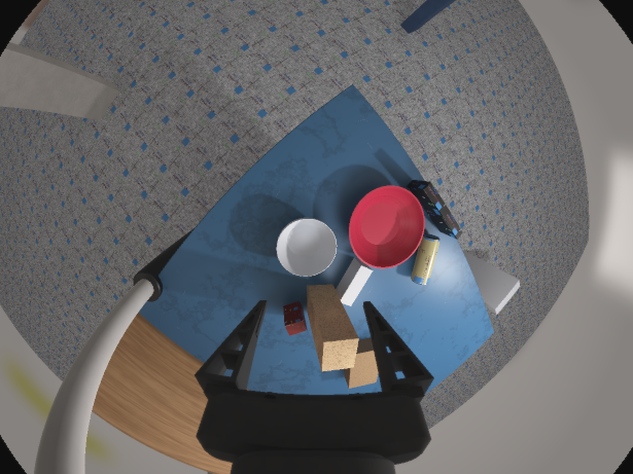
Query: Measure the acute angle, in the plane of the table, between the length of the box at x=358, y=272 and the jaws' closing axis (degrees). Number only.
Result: 63
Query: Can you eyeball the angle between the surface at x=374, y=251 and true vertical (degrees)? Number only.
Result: 49
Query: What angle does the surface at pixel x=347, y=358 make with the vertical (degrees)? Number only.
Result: 90
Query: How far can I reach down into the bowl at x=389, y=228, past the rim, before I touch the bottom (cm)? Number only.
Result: 4.8
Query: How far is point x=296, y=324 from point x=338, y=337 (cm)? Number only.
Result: 14.7
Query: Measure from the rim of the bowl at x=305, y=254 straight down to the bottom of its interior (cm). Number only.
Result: 5.9
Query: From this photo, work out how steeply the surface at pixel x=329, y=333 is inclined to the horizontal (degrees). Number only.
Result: 90
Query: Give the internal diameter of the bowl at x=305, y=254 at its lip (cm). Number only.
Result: 12.5
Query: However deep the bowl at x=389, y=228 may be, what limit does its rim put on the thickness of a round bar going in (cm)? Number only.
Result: 19.0
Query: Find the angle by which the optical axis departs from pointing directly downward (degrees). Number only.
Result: 18
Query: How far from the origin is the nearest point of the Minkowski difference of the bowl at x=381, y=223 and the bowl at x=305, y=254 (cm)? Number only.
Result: 3.3
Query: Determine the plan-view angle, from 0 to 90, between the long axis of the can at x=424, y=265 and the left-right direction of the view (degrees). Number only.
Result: 83
